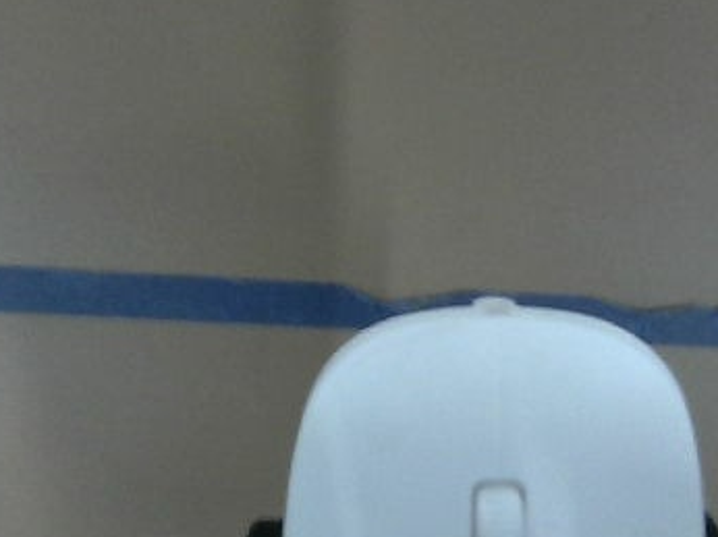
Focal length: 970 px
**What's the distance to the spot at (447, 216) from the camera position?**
It's roughly 7.9 inches from the lens.

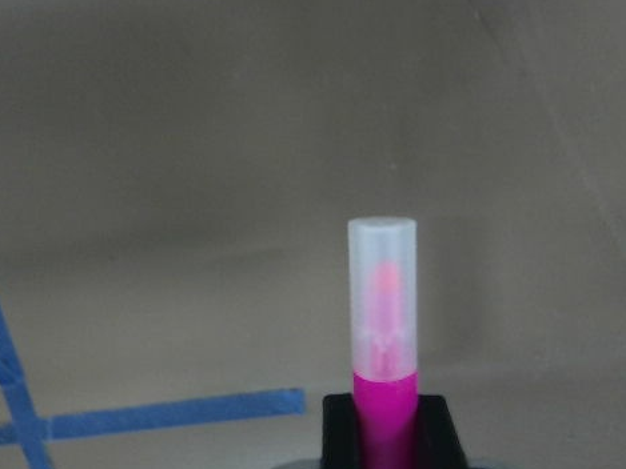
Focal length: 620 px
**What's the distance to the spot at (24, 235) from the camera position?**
It's roughly 8.3 inches from the lens.

